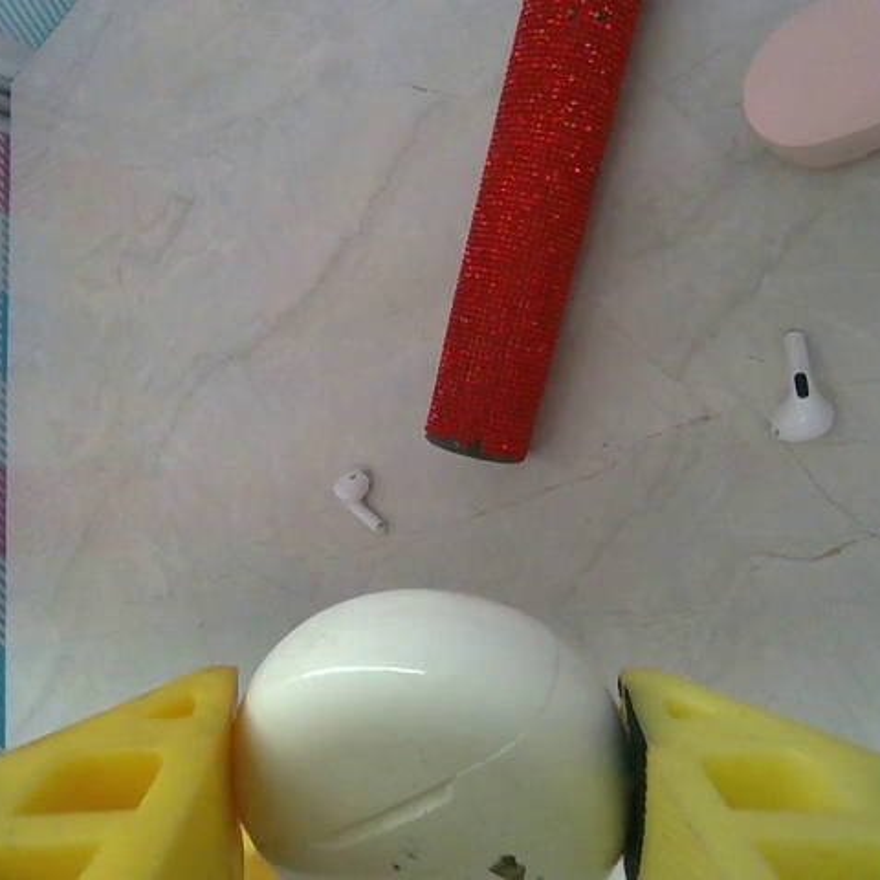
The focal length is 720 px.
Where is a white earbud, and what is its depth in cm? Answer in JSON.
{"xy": [803, 417], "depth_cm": 20.6}
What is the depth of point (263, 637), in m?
0.381
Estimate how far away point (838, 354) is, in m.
0.207
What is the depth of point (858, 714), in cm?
19.9
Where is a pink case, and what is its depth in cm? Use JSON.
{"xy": [857, 77], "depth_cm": 18.5}
